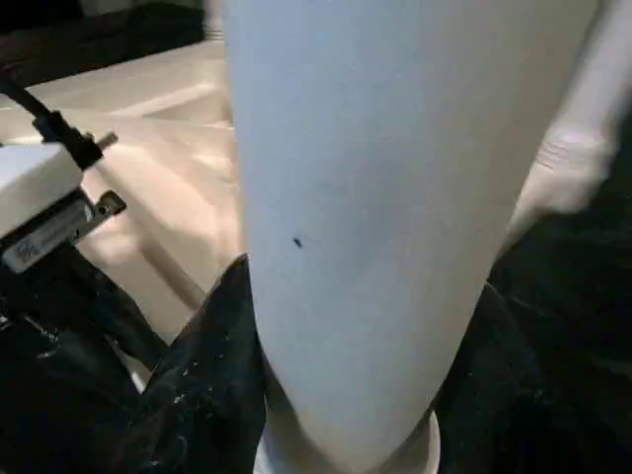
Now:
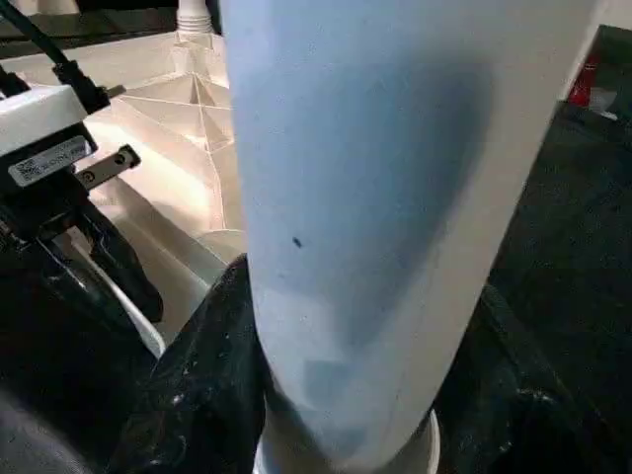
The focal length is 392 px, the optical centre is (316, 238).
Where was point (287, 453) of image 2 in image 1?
on the gripper
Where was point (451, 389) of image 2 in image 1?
on the gripper
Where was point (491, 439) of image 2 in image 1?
on the gripper
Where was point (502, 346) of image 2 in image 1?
on the gripper
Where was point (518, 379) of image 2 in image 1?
on the gripper
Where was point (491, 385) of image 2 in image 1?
on the gripper
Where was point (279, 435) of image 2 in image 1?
on the gripper
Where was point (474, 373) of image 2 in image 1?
on the gripper
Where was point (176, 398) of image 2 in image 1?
on the gripper
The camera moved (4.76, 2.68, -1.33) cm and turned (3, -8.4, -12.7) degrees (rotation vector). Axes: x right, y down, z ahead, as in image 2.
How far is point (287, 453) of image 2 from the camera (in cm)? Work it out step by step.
In image 1: it moves with the camera, so can't triangulate
Depth ≈ 8.4 cm
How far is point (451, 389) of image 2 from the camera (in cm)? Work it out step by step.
In image 1: it moves with the camera, so can't triangulate
Depth ≈ 7.7 cm
